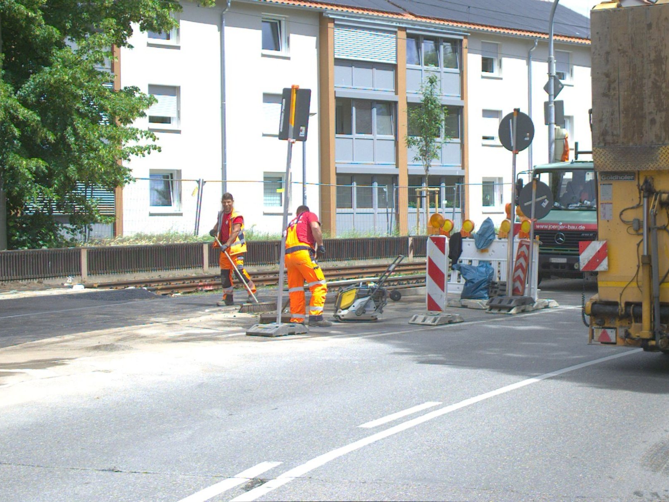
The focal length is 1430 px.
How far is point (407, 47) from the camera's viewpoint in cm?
5114

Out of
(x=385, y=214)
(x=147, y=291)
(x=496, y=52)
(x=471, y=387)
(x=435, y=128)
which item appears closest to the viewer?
(x=471, y=387)

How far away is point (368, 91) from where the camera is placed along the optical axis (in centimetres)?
4971

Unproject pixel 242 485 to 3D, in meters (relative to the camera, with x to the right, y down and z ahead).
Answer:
(-0.53, 1.34, 8.26)

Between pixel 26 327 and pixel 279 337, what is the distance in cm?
326

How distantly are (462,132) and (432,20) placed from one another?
321 inches

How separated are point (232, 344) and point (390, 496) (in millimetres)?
8180

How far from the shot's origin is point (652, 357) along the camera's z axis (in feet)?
42.7

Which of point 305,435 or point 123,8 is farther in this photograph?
point 123,8

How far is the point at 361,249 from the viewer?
3694cm

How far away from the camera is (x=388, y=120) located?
166ft

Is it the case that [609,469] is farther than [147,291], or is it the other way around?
[147,291]

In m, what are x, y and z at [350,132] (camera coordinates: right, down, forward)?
(0.53, -4.03, 49.18)

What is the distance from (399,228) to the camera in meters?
41.4

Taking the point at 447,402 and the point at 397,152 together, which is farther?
the point at 397,152

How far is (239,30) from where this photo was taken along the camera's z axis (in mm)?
46261

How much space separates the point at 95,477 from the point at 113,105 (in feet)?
81.7

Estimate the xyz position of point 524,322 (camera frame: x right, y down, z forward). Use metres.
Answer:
(2.61, 0.97, 19.66)

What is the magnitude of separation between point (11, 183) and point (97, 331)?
1419 cm

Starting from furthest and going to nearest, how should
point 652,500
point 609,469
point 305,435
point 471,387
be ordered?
1. point 471,387
2. point 305,435
3. point 609,469
4. point 652,500

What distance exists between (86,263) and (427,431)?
19938 millimetres

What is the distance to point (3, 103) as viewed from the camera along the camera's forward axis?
30620 millimetres

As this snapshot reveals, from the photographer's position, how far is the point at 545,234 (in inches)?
1020
